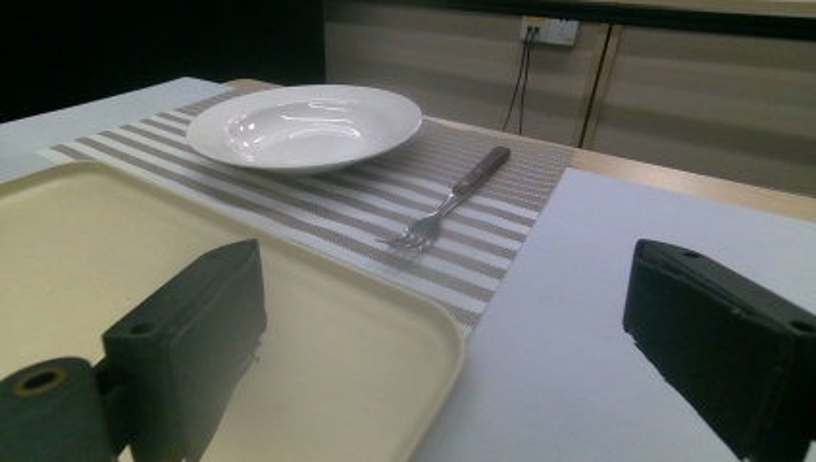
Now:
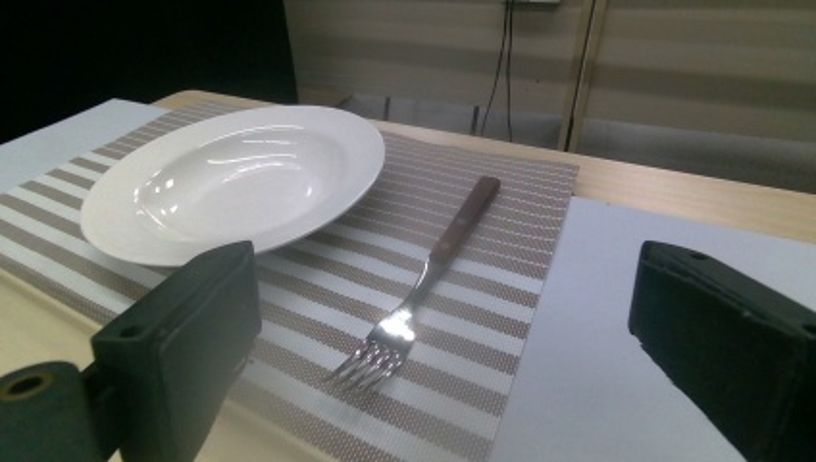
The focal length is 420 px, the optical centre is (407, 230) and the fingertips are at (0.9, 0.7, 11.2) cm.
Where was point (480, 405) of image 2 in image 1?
[486, 273]
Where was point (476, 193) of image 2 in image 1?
[491, 155]
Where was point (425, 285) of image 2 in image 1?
[448, 206]
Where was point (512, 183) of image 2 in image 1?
[520, 156]
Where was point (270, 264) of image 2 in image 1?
[326, 188]
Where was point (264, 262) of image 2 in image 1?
[321, 186]
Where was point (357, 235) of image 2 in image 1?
[394, 176]
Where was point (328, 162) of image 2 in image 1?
[374, 126]
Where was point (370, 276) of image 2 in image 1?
[405, 199]
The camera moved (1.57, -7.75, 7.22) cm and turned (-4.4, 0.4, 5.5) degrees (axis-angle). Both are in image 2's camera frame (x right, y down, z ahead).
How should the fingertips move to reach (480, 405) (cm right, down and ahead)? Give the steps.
Match in image 1: (486, 273)
Lens distortion: small
With the camera's turn undone = (486, 273) rotated by (4.4, -0.4, -5.5) degrees = (485, 233)
Shift in y = 233 − 405 = -172 px
Pixels from centre = 233 − 230 = 3 px
Depth = (focal length × move down − pixels from centre × move ahead) / shift = (420 × (-7.75) − 3 × 7.22) / (-172) = (-3255 − 21.66) / (-172) = -3276.66 / (-172) = 19.1 cm
Right of the camera = (x − centre x) × depth / focal length = (480 − 407) × 19.1 / 420 = 3.3 cm
Down from the camera = (y − centre y) × depth / focal length = (405 − 230) × 19.1 / 420 = 8.0 cm
Offset = (right, down, depth) − fingertips = (3.3, 8.0, 19.1) − (0.9, 0.7, 11.2) = (2.4, 7.3, 7.9) cm
Between the fingers? no
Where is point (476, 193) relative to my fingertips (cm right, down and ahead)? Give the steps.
Match in image 1: (491, 155)
Lens distortion: small
With the camera's turn undone = (491, 155) rotated by (4.4, -0.4, -5.5) degrees = (480, 114)
Shift in y = 114 − 193 = -79 px
Pixels from centre = 114 − 230 = -116 px
Depth = (focal length × move down − pixels from centre × move ahead) / shift = (420 × (-7.75) − (-116) × 7.22) / (-79) = (-3255 − (-837.52)) / (-79) = -2417.48 / (-79) = 30.6 cm
Right of the camera = (x − centre x) × depth / focal length = (476 − 407) × 30.6 / 420 = 5.0 cm
Down from the camera = (y − centre y) × depth / focal length = (193 − 230) × 30.6 / 420 = -2.7 cm
Offset = (right, down, depth) − fingertips = (5.0, -2.7, 30.6) − (0.9, 0.7, 11.2) = (4.1, -3.4, 19.4) cm
Between the fingers? no
